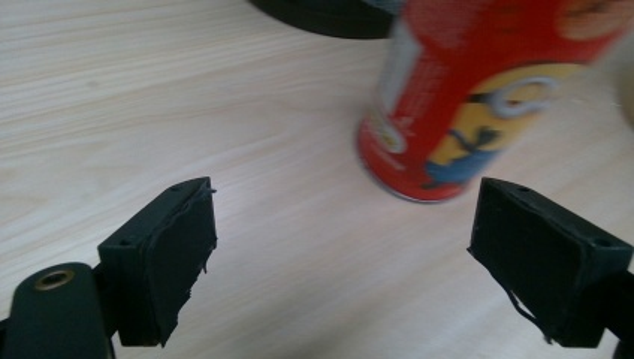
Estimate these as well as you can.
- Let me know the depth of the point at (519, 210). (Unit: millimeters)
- Roughly 74 mm from the viewpoint.
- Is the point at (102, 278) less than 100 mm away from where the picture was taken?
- yes
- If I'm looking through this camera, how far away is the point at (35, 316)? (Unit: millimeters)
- Approximately 49 mm.
